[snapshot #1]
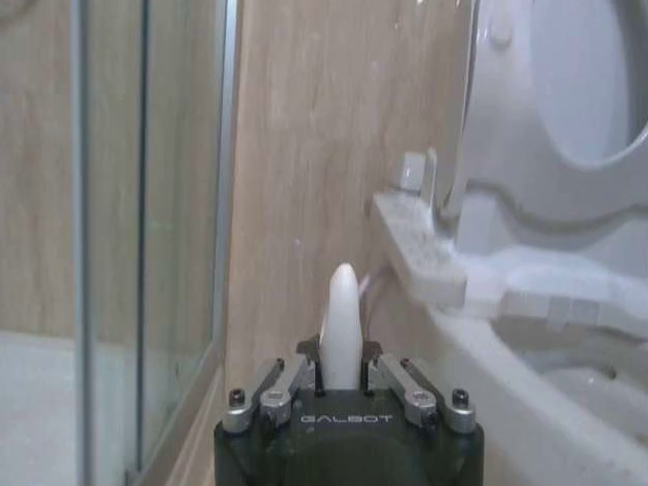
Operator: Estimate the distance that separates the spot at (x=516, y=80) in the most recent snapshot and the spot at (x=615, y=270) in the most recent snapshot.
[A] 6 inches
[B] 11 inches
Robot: B
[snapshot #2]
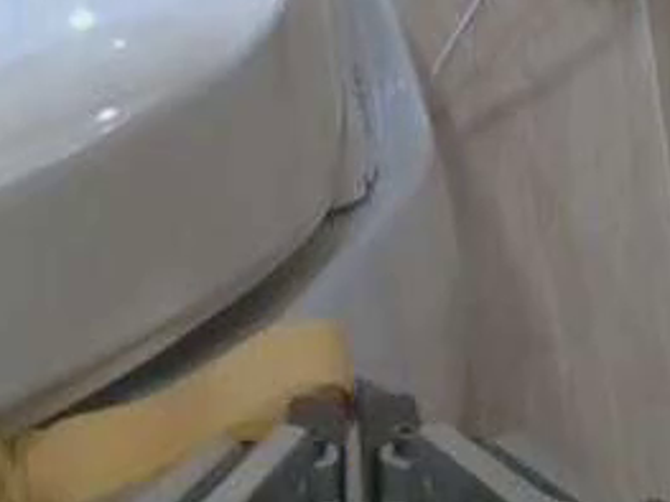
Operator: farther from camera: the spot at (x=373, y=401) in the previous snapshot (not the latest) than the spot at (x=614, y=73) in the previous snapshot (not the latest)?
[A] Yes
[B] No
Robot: B
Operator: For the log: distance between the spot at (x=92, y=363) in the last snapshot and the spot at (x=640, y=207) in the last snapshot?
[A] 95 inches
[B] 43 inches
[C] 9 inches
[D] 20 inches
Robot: D
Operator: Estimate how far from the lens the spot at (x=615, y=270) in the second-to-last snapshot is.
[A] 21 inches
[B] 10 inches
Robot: A
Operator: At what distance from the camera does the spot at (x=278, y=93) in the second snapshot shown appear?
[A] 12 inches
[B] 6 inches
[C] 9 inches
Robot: A
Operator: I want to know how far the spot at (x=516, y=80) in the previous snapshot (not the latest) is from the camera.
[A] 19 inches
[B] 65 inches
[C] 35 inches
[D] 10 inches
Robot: A
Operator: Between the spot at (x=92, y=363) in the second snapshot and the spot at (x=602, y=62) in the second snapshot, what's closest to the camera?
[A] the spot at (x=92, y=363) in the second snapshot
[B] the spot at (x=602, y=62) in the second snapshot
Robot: A
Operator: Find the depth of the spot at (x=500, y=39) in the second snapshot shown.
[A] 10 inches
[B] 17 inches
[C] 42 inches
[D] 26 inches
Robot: D
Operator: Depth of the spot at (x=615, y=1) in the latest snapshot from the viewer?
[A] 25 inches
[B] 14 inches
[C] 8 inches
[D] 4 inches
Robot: A
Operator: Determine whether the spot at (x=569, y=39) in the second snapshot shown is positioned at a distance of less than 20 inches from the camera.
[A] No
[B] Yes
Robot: A
